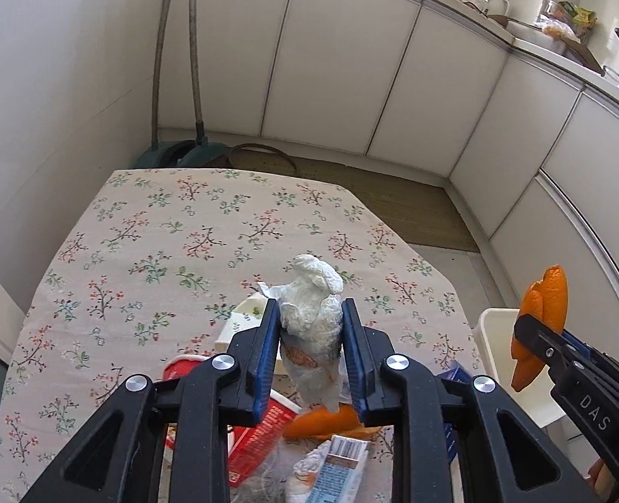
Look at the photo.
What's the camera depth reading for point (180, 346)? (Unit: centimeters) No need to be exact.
28 centimeters

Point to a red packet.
(256, 437)

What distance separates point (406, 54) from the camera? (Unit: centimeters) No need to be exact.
76 centimeters

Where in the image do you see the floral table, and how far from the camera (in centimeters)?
(182, 232), 37 centimeters

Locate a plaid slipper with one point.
This photo doesn't show any plaid slipper.

